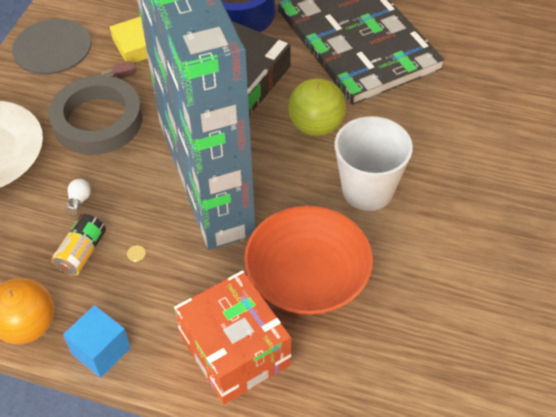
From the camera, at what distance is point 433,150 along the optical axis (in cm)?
101.1

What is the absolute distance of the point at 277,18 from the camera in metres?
1.16

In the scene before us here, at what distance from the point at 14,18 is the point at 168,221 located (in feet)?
5.75

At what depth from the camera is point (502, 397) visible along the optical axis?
0.82 m

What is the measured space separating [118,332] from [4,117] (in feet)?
1.20

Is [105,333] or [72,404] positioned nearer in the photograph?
[105,333]

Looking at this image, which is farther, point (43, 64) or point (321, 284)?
point (43, 64)

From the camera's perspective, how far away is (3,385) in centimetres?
177.9

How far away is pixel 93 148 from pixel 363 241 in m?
0.35

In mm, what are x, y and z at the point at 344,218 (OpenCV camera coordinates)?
(72, 11, 910)

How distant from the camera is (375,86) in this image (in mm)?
1054

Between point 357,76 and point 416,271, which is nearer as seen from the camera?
point 416,271

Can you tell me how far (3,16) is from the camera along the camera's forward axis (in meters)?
2.48

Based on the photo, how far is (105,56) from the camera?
3.658 ft

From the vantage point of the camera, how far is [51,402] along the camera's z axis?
1755mm

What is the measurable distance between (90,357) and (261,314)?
0.17 meters

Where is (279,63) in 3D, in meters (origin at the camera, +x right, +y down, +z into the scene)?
(0.002, -0.184, 1.061)
